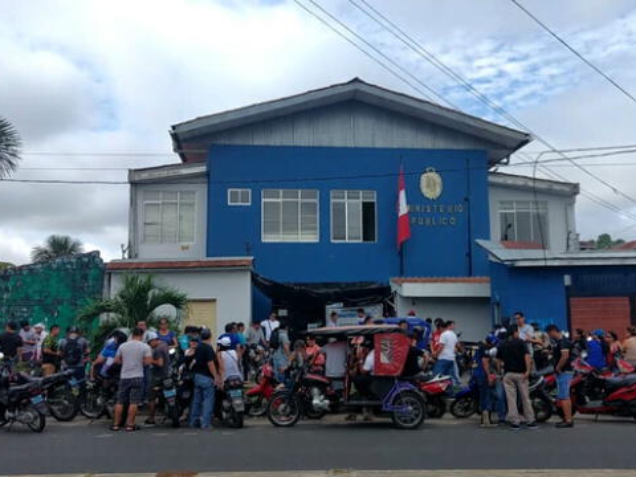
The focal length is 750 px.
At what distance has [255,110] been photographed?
938 inches

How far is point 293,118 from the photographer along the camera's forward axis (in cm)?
2474

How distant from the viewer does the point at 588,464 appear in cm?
843

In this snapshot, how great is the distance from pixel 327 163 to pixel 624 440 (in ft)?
51.5

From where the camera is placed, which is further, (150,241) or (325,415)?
(150,241)

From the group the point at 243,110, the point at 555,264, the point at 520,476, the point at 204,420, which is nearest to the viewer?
the point at 520,476

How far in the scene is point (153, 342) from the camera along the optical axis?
12.9 metres

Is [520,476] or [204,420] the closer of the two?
[520,476]

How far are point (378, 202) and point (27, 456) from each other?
16447 mm

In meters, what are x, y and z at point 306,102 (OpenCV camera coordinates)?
(-0.36, -4.36, 24.23)

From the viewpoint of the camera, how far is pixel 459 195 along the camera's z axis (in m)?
24.8

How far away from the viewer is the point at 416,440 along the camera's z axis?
34.4 ft

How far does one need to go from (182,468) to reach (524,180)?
19772mm

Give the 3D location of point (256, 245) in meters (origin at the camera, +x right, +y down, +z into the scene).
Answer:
(-1.95, 0.23, 23.98)

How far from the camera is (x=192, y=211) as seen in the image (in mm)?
24314

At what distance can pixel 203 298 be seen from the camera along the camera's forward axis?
787 inches

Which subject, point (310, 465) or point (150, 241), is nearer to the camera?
point (310, 465)

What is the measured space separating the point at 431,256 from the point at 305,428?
43.6 feet

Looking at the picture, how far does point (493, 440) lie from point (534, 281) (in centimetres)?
1015

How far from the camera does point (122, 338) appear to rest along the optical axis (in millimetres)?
13362

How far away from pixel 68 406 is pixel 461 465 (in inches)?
304

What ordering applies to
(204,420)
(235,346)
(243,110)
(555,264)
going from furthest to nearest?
(243,110), (555,264), (235,346), (204,420)

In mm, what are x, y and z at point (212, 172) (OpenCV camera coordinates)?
(-3342, -2086, 24101)
